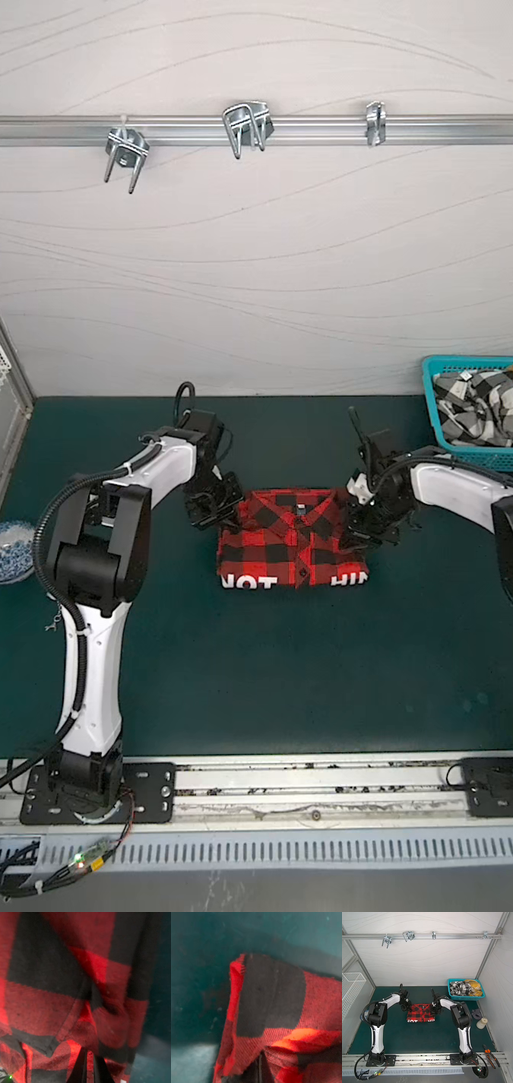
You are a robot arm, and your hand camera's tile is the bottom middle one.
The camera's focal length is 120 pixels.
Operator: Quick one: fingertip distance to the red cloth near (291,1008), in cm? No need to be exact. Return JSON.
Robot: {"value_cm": 5}
